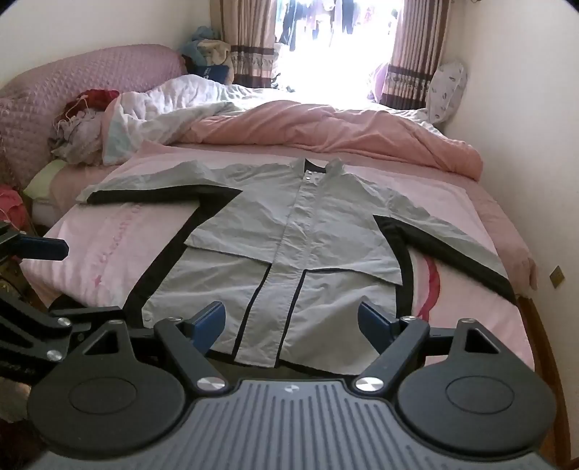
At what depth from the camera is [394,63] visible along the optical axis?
2.214 meters

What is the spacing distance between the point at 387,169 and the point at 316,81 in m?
2.567

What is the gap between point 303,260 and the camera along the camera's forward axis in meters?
0.496

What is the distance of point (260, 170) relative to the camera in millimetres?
741

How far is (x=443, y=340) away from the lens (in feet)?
0.274

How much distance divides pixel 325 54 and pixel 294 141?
8.409 ft

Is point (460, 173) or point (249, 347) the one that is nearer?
point (249, 347)

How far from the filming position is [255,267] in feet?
1.543

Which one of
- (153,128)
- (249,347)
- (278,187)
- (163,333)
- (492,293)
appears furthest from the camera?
(153,128)

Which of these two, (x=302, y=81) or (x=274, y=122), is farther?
(x=302, y=81)

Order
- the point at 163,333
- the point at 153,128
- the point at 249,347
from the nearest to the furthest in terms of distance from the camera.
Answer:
the point at 163,333, the point at 249,347, the point at 153,128

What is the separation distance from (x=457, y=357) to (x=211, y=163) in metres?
0.818

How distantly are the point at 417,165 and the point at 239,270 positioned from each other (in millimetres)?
934

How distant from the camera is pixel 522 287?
664 millimetres

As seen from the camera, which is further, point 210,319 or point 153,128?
point 153,128

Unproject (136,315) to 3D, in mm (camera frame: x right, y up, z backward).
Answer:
(-230, -97, -354)

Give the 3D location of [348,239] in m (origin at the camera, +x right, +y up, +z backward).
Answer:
(0.119, 0.022, -0.557)

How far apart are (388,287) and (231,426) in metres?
0.437

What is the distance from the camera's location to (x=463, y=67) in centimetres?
185.4

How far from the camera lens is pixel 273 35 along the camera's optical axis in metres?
2.047

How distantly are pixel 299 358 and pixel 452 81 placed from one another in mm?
2937

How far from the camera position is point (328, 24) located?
2.441m

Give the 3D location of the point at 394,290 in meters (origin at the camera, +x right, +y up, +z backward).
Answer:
(0.177, -0.068, -0.440)
